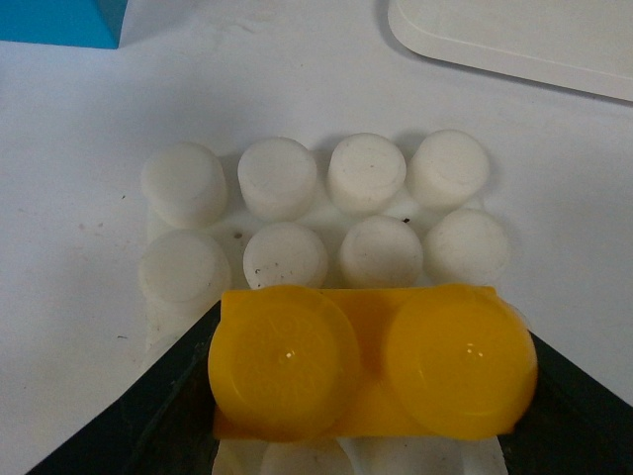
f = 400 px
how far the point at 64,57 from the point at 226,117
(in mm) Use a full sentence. The point at 64,57 and the point at 226,117 sit about 73 millimeters from each other.
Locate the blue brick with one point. 59,19
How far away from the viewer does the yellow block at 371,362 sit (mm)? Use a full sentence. The image puts the yellow block at 371,362 at a depth of 76 millimeters.
